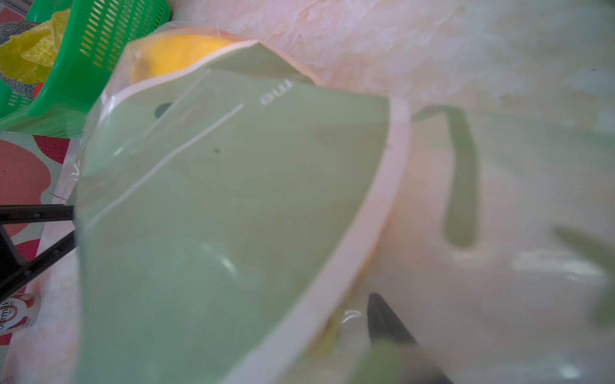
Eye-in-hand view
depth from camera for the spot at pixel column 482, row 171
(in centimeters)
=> about 11.9 cm
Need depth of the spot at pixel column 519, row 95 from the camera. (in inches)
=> about 4.7 in
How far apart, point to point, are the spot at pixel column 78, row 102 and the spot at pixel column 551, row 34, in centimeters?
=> about 41.2 cm
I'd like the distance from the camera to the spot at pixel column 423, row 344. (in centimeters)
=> about 11.5 cm
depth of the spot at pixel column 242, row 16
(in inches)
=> about 10.2 in
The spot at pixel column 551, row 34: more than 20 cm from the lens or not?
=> nope
